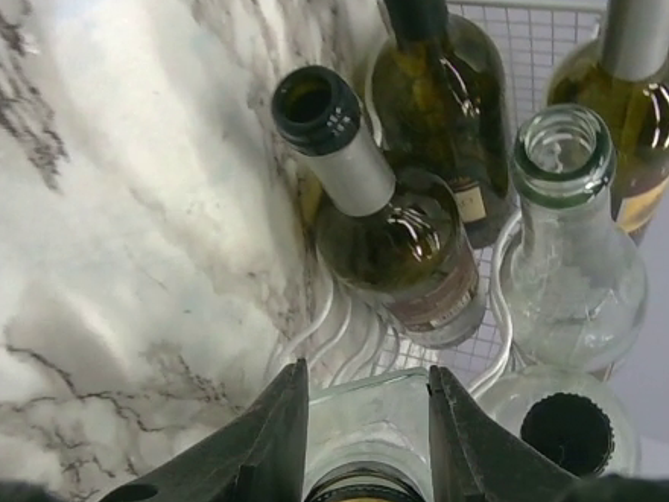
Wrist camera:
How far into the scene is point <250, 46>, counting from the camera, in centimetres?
About 25.2 centimetres
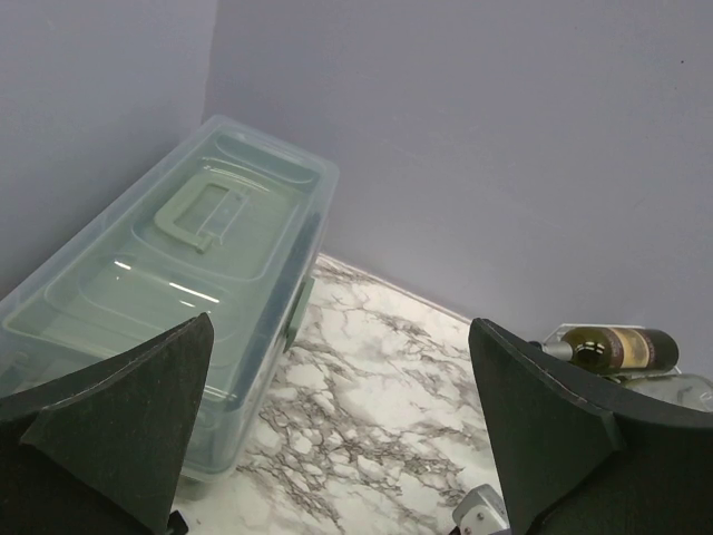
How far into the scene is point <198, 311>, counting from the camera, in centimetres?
About 35.7 centimetres
